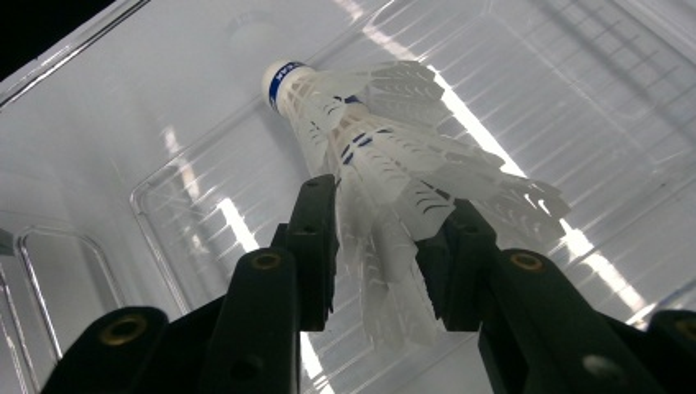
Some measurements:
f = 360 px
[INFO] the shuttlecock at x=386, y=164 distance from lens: 4.1 inches.
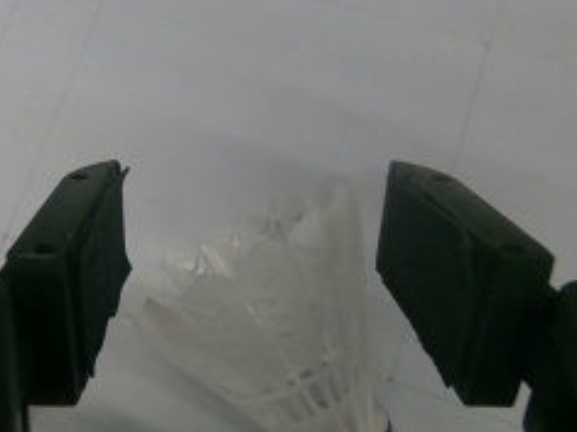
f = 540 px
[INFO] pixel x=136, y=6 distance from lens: 6.6 inches.
